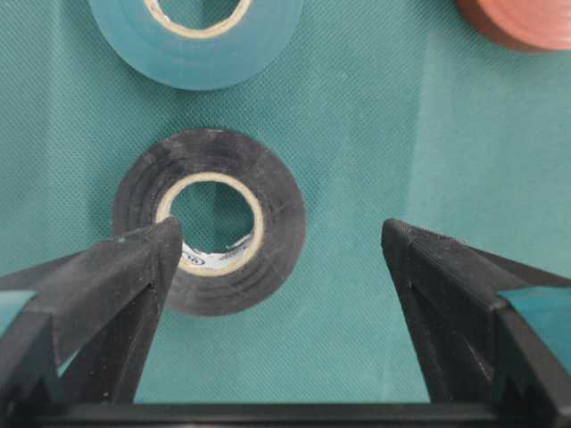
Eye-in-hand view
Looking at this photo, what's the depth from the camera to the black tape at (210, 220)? 21.9 cm
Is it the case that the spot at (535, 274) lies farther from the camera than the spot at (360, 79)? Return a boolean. false
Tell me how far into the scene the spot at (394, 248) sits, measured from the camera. 15.6 cm
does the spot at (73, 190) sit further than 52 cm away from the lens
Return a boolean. false
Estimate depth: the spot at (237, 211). 21.9 cm
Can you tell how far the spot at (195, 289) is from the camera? 20.3 cm
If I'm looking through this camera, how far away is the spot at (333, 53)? 21.3 cm
